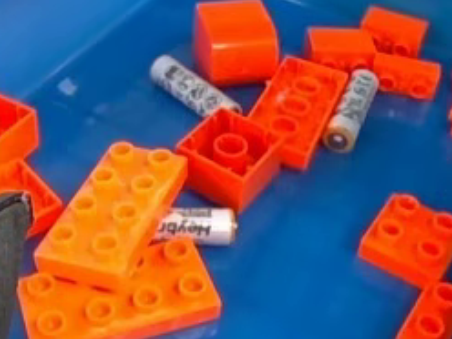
the orange bricks camera depth ... 23.4 centimeters
the orange bricks width ... 2.9 centimeters
